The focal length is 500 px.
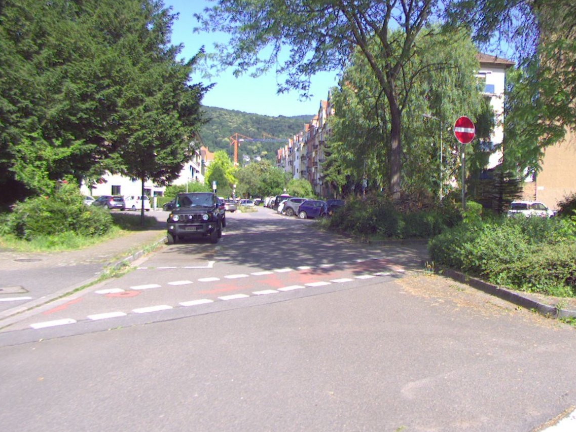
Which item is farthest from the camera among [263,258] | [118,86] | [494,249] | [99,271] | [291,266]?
[118,86]

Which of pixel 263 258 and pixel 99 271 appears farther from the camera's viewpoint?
pixel 263 258

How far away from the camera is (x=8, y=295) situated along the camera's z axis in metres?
7.56

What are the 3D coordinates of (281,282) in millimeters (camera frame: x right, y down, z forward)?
(-116, 1115, 8854)

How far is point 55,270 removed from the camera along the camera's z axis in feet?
31.6

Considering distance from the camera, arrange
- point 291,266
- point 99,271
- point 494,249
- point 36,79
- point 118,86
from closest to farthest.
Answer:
1. point 494,249
2. point 99,271
3. point 291,266
4. point 36,79
5. point 118,86

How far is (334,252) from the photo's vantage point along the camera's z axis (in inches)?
516

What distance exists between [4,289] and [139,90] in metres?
10.4

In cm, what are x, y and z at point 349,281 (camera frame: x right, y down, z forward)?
(110, 111, 895)

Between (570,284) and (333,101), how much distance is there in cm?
3653

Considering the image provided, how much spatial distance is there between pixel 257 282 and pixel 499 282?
157 inches

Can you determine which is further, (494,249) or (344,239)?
(344,239)

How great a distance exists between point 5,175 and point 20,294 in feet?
37.9

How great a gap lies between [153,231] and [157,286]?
11.4 metres

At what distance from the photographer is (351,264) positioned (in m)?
11.0

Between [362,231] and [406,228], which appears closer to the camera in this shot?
[406,228]

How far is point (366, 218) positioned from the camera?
52.7 feet

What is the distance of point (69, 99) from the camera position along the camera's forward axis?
1602 cm

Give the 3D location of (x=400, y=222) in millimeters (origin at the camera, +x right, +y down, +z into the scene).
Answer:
(3551, 194, 15781)

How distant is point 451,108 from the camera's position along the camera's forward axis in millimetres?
37468

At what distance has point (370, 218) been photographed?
15.8m

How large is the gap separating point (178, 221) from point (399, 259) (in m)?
7.66

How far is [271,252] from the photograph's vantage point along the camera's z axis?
13.5 m
